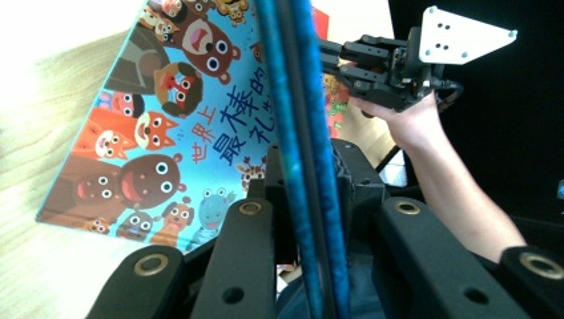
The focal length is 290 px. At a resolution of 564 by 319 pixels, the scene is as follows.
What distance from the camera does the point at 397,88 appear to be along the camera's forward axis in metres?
0.294

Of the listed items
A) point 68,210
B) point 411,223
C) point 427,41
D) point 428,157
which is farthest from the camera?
point 428,157

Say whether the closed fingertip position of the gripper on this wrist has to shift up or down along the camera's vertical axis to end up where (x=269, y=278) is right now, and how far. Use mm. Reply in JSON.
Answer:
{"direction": "down", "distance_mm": 20}

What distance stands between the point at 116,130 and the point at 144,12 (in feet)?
0.293

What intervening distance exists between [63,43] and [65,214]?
4.61 inches

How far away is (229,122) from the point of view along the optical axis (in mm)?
268

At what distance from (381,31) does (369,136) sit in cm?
17.0

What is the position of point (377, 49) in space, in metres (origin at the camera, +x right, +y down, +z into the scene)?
(0.103, -0.119, 0.310)

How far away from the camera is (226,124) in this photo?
26.6 cm

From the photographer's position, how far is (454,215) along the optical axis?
368mm

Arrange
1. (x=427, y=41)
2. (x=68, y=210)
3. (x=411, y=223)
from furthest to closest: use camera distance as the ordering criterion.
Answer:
(x=427, y=41) > (x=68, y=210) > (x=411, y=223)

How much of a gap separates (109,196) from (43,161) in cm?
4.8

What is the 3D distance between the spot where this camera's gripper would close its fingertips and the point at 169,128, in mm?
158

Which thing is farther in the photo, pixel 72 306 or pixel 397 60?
pixel 397 60

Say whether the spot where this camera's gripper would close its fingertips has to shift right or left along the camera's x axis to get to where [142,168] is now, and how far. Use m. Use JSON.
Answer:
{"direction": "left", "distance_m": 0.116}

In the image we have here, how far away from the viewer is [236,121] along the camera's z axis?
10.73 inches

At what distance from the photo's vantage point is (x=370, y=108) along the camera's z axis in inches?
12.58

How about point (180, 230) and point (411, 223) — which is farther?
point (180, 230)

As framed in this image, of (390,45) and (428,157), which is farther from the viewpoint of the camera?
(428,157)

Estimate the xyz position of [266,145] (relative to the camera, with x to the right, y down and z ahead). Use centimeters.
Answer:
(-1.6, -1.5, 30.1)

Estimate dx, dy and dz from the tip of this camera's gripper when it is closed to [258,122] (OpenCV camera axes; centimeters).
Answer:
(-3.3, -3.9, 17.9)

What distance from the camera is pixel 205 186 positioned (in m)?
0.258

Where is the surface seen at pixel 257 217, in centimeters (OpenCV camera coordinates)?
(-0.6, 1.5, 7.3)

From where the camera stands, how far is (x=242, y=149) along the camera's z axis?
28.1 centimetres

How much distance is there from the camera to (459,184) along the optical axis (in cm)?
35.0

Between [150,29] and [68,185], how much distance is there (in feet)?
0.409
